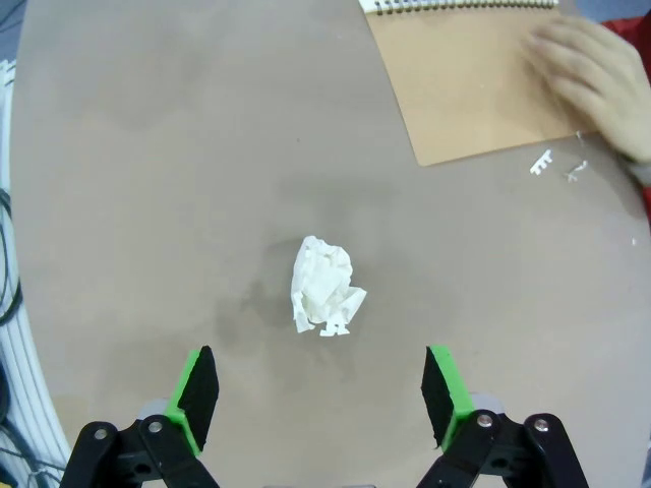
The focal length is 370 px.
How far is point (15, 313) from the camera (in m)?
0.39
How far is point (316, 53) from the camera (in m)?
0.26
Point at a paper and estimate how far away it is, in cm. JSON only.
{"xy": [323, 297], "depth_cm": 22.1}
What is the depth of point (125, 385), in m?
0.26
